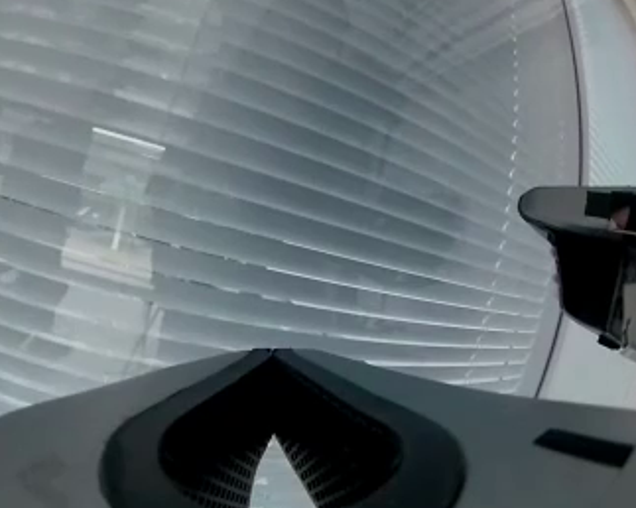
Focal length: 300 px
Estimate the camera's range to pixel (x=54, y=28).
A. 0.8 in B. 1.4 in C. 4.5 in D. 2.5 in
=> C.
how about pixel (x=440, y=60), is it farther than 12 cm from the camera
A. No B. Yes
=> B.
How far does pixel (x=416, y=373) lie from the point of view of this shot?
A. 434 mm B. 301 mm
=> B.
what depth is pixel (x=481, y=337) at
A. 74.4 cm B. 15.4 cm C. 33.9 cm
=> C.
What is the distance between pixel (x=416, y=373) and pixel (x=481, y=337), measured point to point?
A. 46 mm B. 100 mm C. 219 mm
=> B.
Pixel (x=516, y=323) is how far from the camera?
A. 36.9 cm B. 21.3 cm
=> A.
